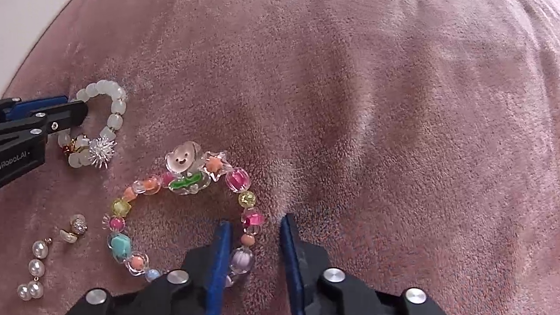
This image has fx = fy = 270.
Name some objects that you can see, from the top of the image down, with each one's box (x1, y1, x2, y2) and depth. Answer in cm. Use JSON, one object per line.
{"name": "white beaded bracelet", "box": [58, 80, 127, 168], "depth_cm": 14.7}
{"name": "colorful beaded bracelet", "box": [103, 141, 265, 286], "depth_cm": 12.8}

